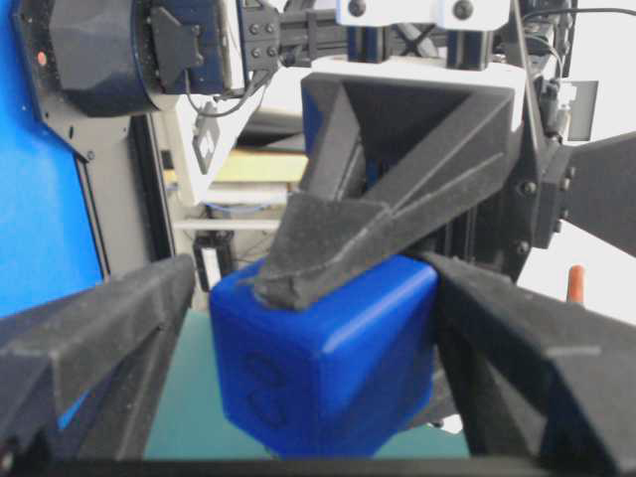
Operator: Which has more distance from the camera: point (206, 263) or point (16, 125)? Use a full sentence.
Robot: As for point (16, 125) and point (206, 263), the farther away is point (206, 263).
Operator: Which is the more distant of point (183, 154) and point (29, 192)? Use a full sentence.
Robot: Checking point (183, 154) against point (29, 192), the farther from the camera turns out to be point (183, 154).
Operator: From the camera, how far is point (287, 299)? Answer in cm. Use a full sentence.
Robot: The camera is separated from point (287, 299) by 15 centimeters.
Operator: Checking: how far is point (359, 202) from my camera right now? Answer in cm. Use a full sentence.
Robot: From where the picture was taken, point (359, 202) is about 15 centimeters away.
